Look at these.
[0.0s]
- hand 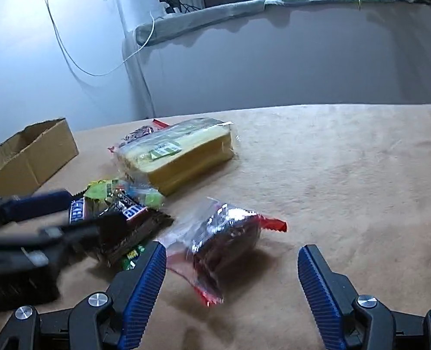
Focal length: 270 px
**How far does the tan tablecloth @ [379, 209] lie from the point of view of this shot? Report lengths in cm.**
It's roughly 17.1 cm from the lens.

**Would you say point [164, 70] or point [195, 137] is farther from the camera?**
Point [164, 70] is the more distant one.

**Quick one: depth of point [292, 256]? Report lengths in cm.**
15.9 cm or so.

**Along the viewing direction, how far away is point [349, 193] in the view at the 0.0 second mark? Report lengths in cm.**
Around 19.7 cm.

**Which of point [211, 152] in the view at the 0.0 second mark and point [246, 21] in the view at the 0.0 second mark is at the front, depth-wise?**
Point [211, 152] in the view at the 0.0 second mark.

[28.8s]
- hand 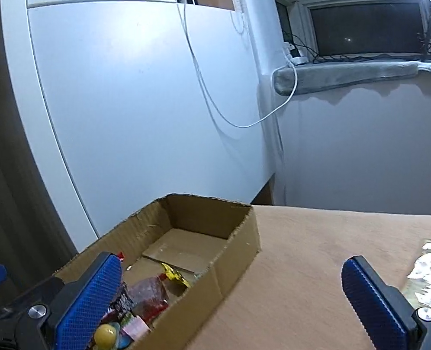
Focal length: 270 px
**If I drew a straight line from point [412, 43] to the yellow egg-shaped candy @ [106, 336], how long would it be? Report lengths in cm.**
~164.0 cm

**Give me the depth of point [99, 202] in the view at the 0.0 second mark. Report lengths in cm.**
Roughly 22.8 cm from the viewpoint.

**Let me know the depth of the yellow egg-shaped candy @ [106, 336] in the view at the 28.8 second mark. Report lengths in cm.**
I'd say 21.3 cm.

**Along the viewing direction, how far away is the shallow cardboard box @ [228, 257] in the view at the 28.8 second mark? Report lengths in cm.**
Somewhere near 26.6 cm.

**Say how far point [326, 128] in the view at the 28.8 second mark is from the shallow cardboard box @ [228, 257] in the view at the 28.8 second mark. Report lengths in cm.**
My estimate is 58.9 cm.

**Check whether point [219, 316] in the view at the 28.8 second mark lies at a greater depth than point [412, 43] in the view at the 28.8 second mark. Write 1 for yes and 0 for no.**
0

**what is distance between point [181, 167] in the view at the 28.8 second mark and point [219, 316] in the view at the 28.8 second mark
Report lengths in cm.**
Roughly 29.7 cm in a straight line.

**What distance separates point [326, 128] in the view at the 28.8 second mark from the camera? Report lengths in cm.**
I'd say 71.7 cm.

